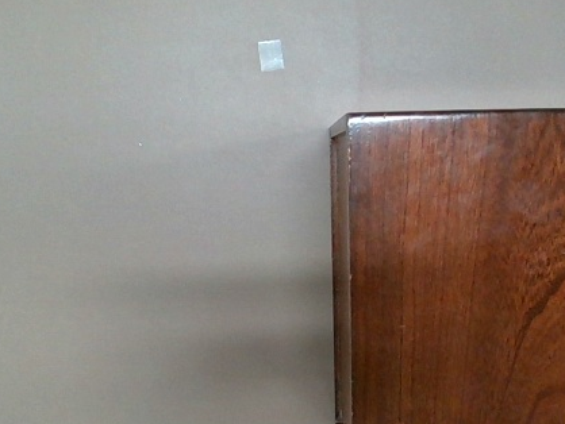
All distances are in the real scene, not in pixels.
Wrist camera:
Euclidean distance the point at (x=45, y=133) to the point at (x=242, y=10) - 24.6 cm.
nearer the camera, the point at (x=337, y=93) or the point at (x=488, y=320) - The point at (x=488, y=320).
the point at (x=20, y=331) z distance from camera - 59.7 cm.
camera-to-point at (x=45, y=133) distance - 57.2 cm.
